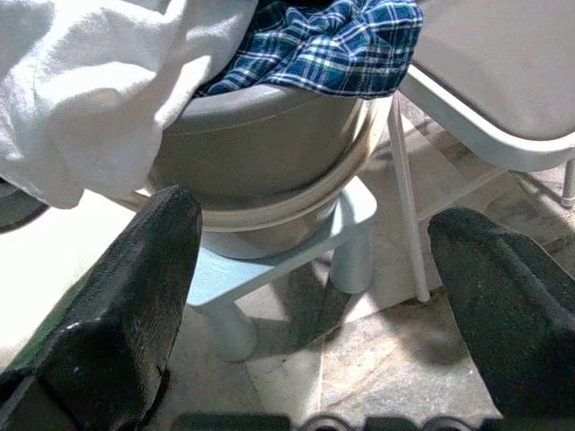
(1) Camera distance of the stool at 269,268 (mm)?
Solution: Roughly 473 mm.
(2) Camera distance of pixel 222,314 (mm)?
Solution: Roughly 548 mm.
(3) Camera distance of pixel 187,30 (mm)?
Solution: Roughly 184 mm.
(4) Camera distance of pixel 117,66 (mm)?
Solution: Roughly 165 mm.
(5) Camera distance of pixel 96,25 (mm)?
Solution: Roughly 155 mm.
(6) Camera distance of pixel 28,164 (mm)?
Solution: Roughly 169 mm.
